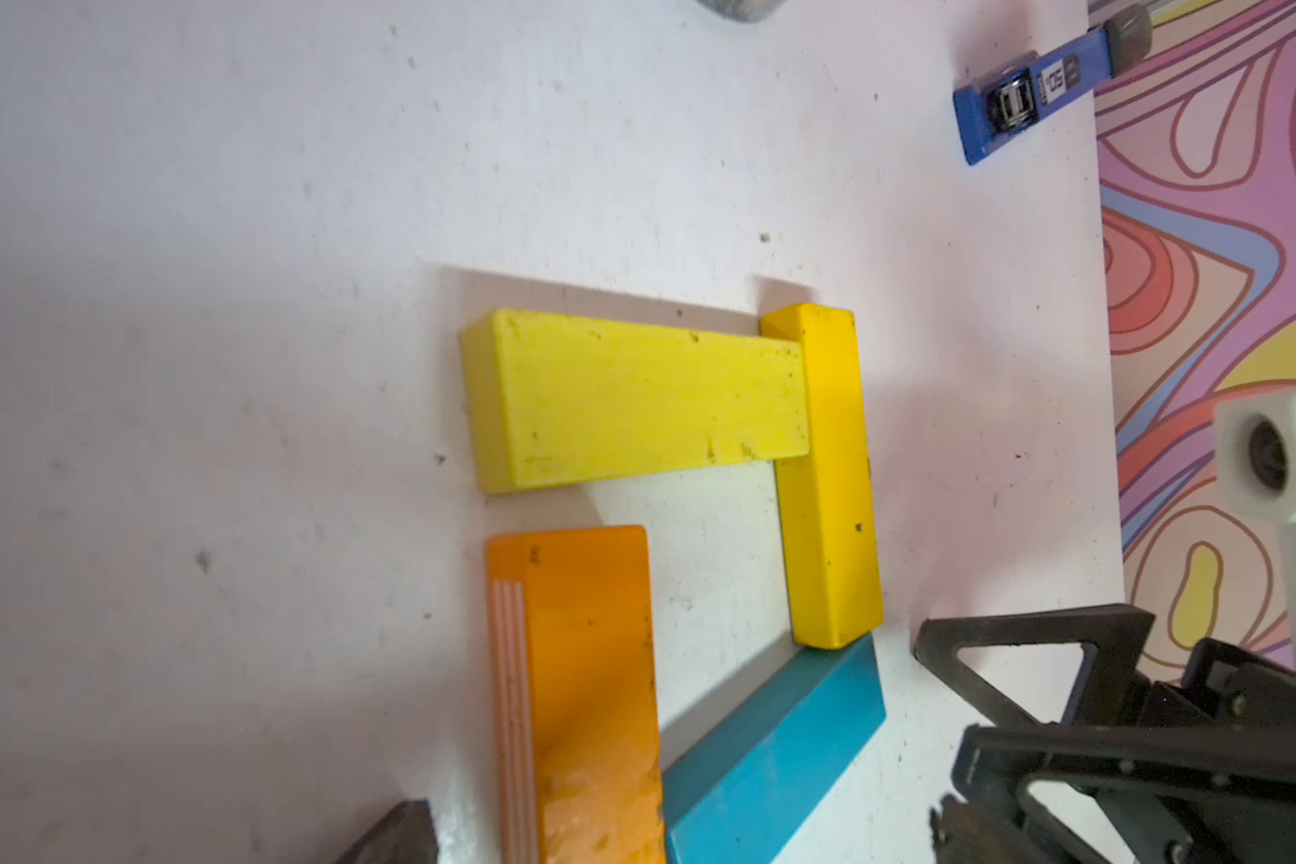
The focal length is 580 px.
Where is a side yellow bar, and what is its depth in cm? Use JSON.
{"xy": [824, 482], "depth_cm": 16.1}
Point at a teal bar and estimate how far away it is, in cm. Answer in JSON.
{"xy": [770, 780], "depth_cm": 14.1}
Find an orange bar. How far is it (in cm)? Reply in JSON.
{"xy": [591, 761], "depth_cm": 10.7}
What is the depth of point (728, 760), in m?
0.135
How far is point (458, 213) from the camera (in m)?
0.103
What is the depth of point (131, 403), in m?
0.074
